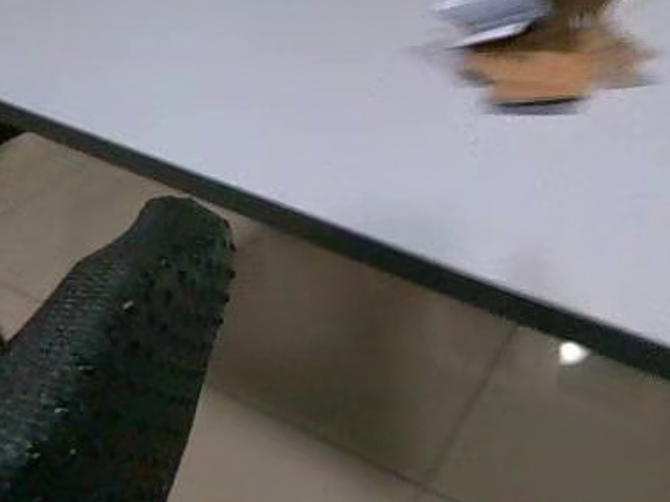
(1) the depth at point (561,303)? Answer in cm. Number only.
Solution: 23.6
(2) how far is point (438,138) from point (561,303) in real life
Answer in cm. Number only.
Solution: 11.5
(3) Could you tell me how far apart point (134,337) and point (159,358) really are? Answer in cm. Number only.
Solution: 0.5
